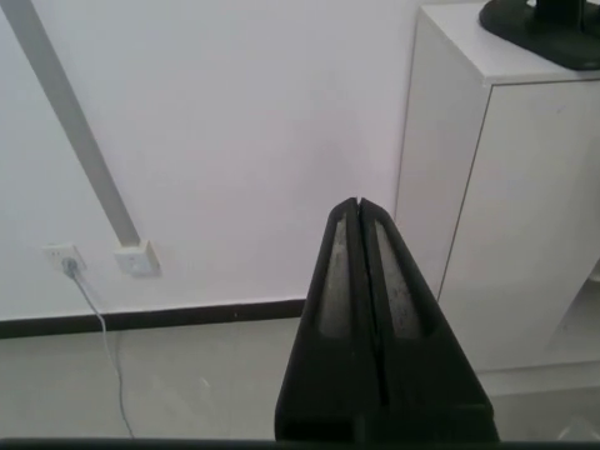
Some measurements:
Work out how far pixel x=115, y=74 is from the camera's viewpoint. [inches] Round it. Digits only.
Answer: 22
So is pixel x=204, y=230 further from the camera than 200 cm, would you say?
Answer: No
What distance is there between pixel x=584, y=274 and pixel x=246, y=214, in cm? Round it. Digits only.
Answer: 51
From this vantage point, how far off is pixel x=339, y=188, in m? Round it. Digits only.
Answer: 0.67
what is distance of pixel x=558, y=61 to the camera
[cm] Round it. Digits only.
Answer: 33
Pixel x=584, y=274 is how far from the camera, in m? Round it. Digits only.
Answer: 0.51
